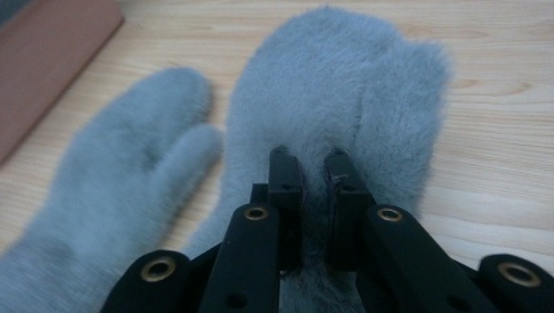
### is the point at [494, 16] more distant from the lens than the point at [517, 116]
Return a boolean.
true

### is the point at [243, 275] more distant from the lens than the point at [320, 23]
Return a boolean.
false

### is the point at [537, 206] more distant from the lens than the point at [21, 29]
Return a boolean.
false

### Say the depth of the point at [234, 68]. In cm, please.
27.3 cm

